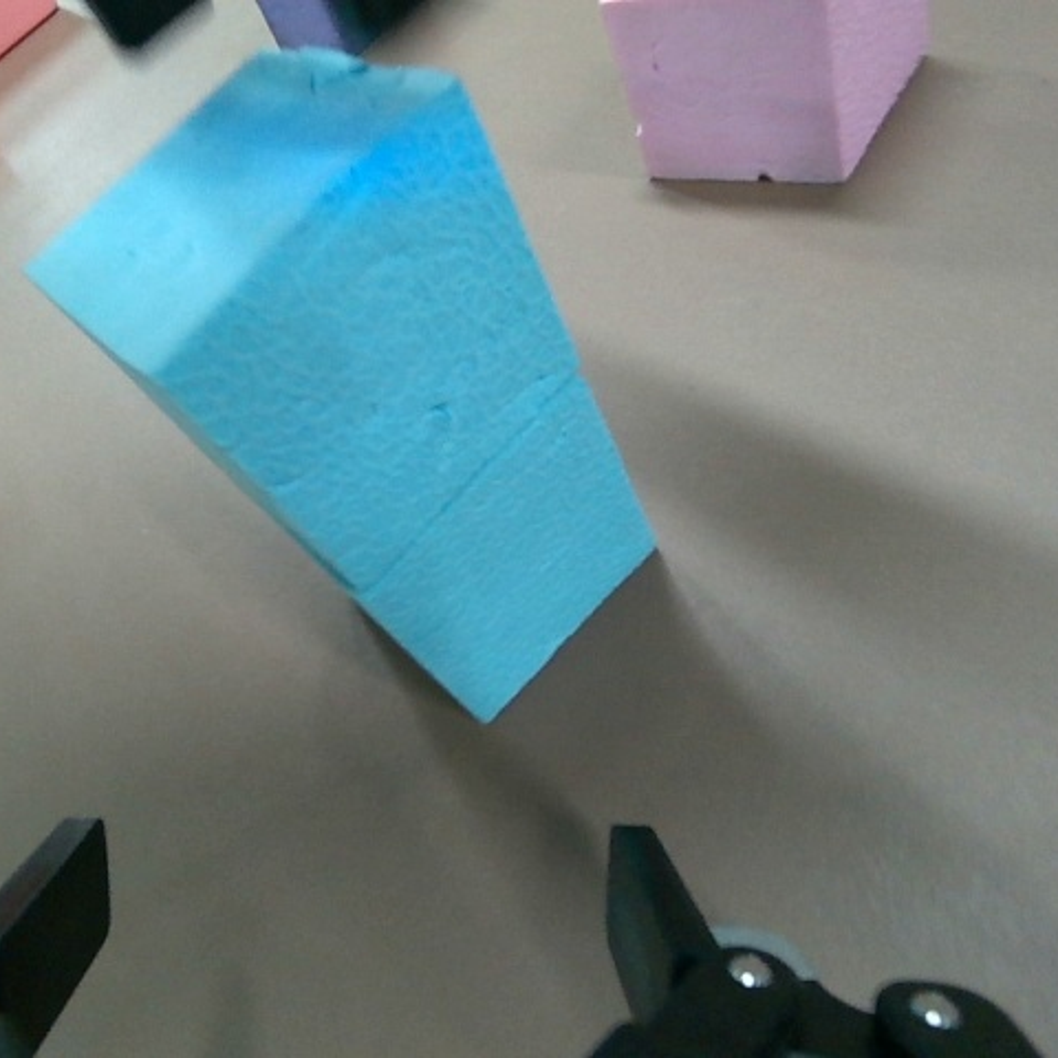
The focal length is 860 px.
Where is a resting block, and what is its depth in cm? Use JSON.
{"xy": [748, 89], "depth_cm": 24.2}
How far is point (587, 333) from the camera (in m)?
0.258
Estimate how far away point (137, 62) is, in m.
0.605
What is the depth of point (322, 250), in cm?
11.6
